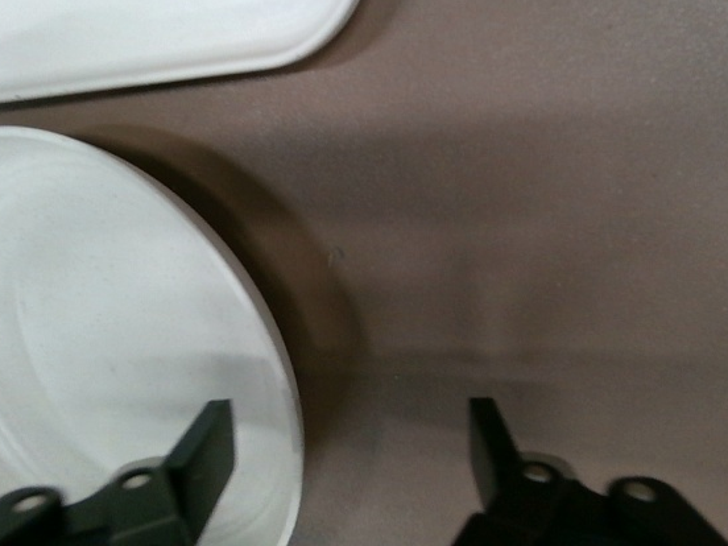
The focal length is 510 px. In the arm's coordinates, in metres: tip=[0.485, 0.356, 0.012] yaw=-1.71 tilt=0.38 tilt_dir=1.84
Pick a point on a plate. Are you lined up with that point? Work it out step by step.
Plate: pixel (110, 315)
Going straight down, the gripper lands at: (370, 389)
Offset right in the image ≈ -0.110 m
Offset up in the image ≈ 0.014 m
Image right, in the arm's axes = (cos(yaw), sin(yaw)) = (cos(-1.71), sin(-1.71)) = (-0.139, -0.990)
Image up, in the arm's axes = (-sin(yaw), cos(yaw)) = (0.990, -0.139)
Move = offset right × image right + offset up × image up = -0.110 × (-0.139, -0.990) + 0.014 × (0.990, -0.139) = (0.029, 0.107) m
New position = tip + move = (0.485, 0.356) + (0.029, 0.107) = (0.514, 0.463) m
Distance to move = √(0.029² + 0.107²) = 0.111 m
Lined up (within 0.02 m)? 0.111 ≥ 0.02, so no
